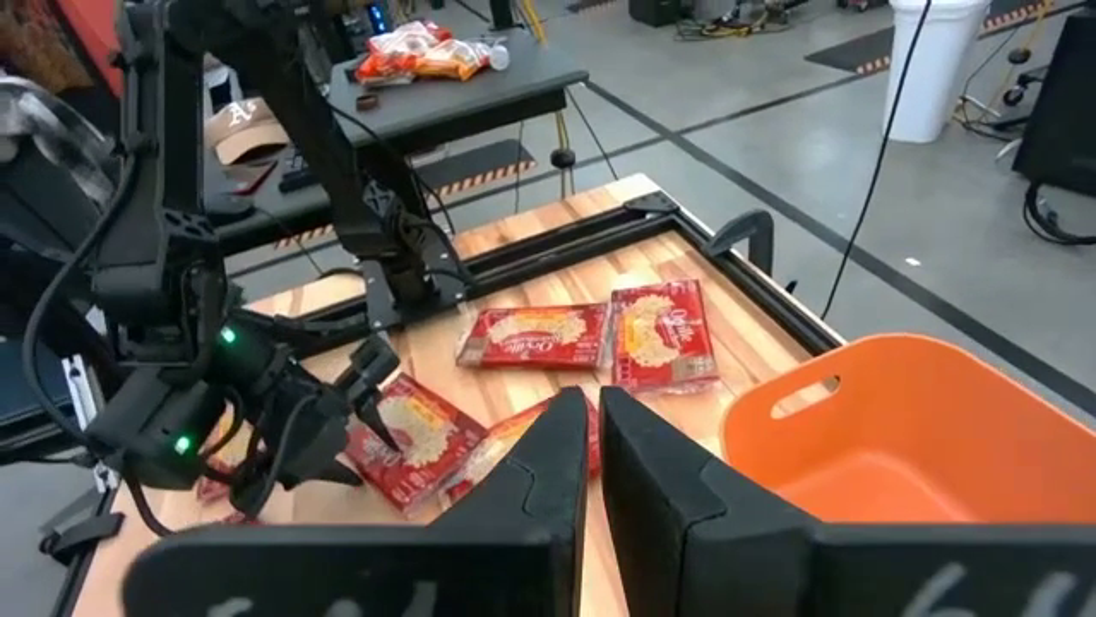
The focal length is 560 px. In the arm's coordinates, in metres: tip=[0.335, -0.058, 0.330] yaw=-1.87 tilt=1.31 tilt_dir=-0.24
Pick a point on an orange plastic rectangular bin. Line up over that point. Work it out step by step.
Orange plastic rectangular bin: at (930, 444)
Spot straight below the gripper: below the picture
Offset right in the picture: about 0.225 m
Offset up in the picture: about 0.197 m
Picture right, in the arm's axes = (cos(yaw), sin(yaw)) = (cos(-1.87), sin(-1.87)) = (-0.295, -0.956)
Picture up, in the arm's axes = (-sin(yaw), cos(yaw)) = (0.956, -0.295)
Move = offset right * picture right + offset up * picture up = 0.225 * (-0.295, -0.956) + 0.197 * (0.956, -0.295) = (0.122, -0.273) m
Target = tip + move = (0.335, -0.058) + (0.122, -0.273) = (0.457, -0.331) m
Distance to move = sqrt(0.122^2 + (-0.273)^2) = 0.299 m
Lined up already (within 0.02 m)? 0.299 >= 0.02, so no
